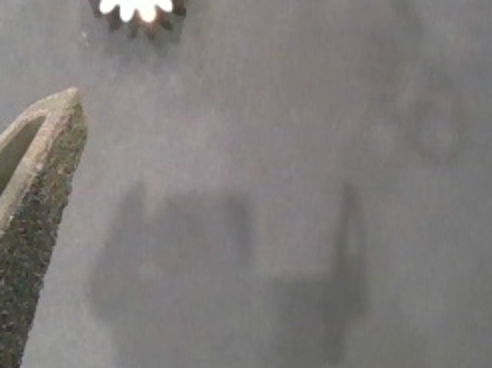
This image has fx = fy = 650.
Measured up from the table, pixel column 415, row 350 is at 0.000m.
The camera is 0.320m above the table.
